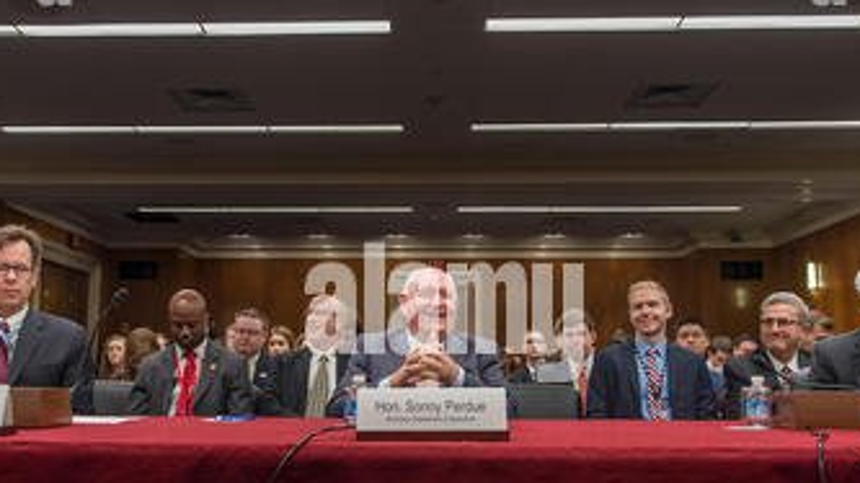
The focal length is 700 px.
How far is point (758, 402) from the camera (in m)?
1.560
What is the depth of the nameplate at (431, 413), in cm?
108.4
